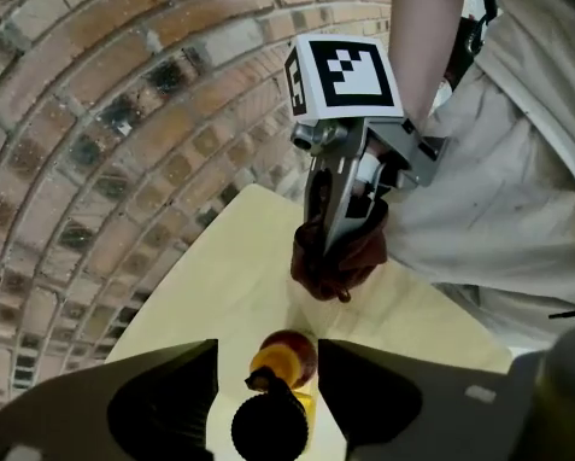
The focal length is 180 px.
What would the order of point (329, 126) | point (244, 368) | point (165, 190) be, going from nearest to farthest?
point (329, 126) → point (244, 368) → point (165, 190)

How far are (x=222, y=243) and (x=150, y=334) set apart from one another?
0.818 ft

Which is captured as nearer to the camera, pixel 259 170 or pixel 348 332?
pixel 348 332

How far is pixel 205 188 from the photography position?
0.329 meters

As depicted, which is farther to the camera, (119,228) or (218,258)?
(218,258)

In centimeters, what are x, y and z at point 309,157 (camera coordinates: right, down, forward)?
(6.8, -22.5, 55.3)

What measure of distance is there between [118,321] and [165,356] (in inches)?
15.44

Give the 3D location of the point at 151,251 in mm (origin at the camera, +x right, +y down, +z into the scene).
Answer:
(-257, 34, 287)

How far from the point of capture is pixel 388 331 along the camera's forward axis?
0.715 feet

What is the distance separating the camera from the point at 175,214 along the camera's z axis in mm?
299

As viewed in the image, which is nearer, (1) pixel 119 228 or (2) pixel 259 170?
(1) pixel 119 228

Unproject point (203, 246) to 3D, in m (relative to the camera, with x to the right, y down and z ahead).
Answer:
(-0.174, 0.031, 0.348)

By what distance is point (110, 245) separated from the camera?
0.711 feet

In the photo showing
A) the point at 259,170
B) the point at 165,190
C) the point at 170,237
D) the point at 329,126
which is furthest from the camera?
the point at 259,170

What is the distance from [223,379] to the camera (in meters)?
0.215

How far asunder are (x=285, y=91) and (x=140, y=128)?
0.300m

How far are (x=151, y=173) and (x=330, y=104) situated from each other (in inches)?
10.52

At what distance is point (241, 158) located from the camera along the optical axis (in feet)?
1.192

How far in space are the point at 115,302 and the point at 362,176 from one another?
17.84 inches

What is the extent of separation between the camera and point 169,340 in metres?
0.259

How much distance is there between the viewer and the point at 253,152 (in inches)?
14.95

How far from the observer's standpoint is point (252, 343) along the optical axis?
0.240 metres

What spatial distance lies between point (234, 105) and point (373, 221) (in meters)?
0.300
